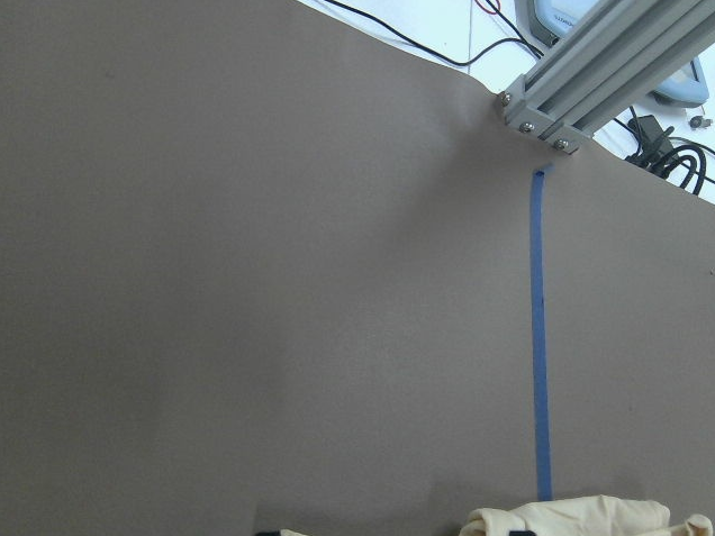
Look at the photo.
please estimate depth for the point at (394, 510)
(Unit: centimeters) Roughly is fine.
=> 25 centimeters
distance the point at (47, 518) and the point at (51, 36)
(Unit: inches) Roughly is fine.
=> 9 inches
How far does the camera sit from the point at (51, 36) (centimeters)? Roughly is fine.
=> 27 centimeters
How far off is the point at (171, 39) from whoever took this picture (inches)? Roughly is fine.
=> 12 inches
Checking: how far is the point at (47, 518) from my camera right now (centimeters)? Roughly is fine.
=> 19 centimeters
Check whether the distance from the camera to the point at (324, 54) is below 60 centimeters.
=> yes
